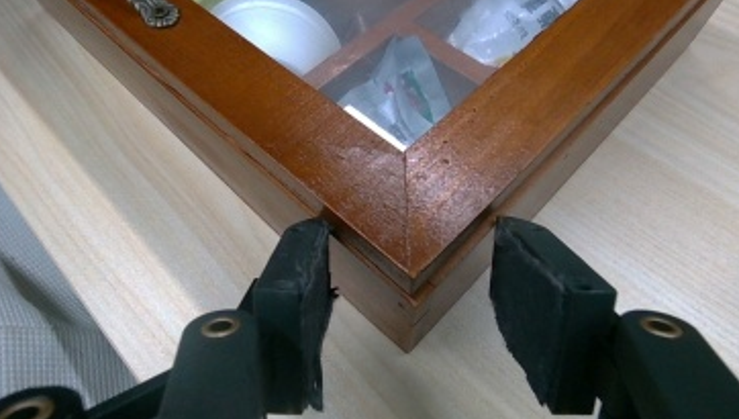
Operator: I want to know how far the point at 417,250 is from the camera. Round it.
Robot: 8 centimetres
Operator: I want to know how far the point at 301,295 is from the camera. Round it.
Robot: 7 centimetres
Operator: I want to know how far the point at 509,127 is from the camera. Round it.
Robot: 9 centimetres
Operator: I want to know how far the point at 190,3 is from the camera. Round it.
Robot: 12 centimetres
